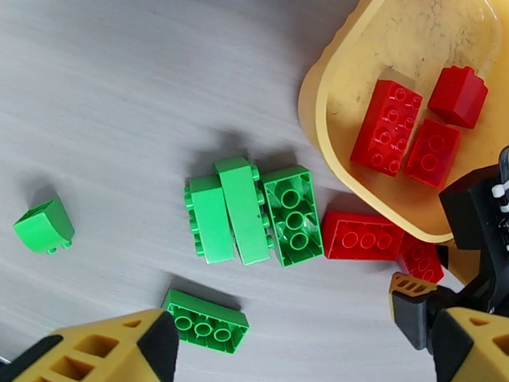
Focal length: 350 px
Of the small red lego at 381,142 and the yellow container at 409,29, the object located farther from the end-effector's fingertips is the yellow container.
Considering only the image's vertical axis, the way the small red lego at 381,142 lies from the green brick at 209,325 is up.
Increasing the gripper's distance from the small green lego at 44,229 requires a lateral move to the right.
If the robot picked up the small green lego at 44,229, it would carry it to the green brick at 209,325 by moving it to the right in the frame.
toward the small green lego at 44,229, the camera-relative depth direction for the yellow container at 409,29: closer
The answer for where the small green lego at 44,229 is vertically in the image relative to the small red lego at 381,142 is down.
